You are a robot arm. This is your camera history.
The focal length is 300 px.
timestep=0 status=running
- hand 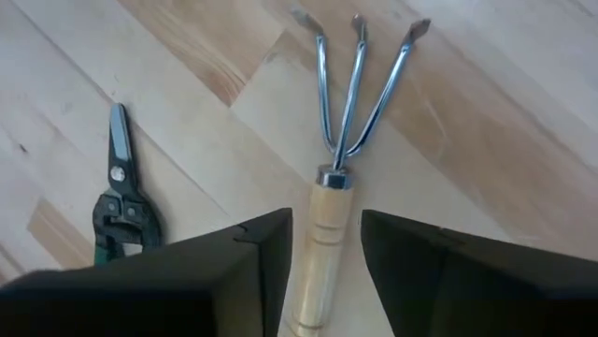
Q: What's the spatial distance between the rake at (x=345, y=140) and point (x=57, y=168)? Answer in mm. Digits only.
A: 183
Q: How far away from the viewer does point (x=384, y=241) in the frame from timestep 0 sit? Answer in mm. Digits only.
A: 88
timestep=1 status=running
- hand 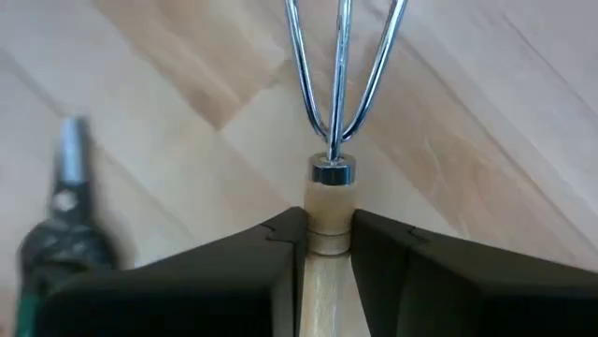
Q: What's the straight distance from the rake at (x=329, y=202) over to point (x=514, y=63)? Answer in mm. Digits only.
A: 90
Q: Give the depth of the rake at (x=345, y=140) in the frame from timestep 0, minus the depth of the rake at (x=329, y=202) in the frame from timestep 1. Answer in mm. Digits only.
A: 35
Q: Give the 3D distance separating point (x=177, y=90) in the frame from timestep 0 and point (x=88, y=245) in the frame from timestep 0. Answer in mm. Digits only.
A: 130
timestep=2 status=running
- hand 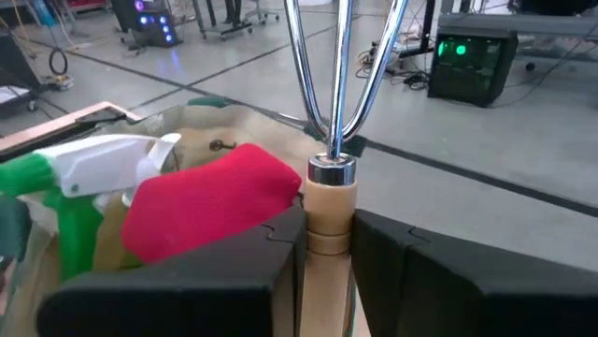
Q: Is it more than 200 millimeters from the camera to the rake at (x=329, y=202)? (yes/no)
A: no
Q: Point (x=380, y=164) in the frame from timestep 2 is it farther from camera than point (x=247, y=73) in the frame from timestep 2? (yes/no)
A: no
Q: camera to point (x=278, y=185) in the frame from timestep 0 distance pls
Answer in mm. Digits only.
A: 145
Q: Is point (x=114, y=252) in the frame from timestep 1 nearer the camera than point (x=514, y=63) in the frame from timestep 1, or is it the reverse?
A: point (x=514, y=63) in the frame from timestep 1
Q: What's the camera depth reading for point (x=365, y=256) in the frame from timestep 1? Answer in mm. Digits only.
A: 86
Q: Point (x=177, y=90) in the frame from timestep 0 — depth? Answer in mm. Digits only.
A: 149
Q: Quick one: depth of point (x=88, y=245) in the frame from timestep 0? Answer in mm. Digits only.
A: 200
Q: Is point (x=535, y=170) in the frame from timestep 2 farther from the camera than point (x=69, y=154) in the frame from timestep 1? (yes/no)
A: yes
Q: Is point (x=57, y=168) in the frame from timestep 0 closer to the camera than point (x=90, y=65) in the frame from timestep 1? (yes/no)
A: no
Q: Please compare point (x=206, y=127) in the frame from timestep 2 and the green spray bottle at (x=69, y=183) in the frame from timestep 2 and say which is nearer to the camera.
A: green spray bottle at (x=69, y=183) in the frame from timestep 2
